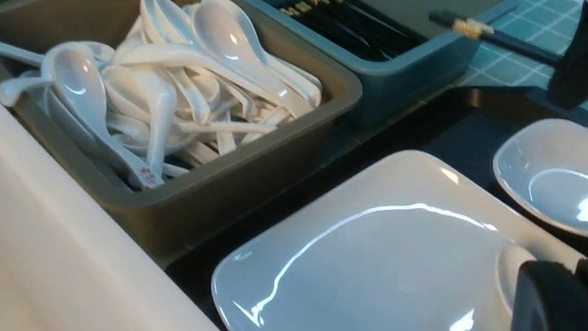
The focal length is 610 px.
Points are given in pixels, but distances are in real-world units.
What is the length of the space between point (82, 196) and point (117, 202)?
7.6 centimetres

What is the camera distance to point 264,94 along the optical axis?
1.678 feet

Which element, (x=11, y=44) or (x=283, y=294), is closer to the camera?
(x=283, y=294)

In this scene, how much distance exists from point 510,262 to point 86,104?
349 mm

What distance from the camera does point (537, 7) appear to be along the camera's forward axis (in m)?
0.801

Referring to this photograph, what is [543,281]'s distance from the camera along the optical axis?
0.103 meters

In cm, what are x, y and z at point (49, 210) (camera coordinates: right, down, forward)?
(-12.2, 2.2, 31.6)

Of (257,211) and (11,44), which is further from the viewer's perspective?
(11,44)

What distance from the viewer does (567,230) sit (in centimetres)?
47.0

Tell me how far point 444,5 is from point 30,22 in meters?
0.425

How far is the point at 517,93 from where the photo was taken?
590 mm

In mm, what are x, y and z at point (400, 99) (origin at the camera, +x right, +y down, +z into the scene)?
(104, -64, 585)

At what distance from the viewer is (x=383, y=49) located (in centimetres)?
68.5

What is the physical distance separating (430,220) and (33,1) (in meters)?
0.416

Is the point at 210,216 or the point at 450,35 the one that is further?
the point at 450,35

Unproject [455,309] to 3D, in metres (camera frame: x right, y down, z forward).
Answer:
(0.116, 0.103, 0.435)

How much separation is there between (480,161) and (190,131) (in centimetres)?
26.7

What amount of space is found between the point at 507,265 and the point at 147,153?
11.06 inches

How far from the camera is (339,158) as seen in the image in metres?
0.551

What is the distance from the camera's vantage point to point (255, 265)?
45.0 centimetres

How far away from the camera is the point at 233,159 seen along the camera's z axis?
43.0 centimetres
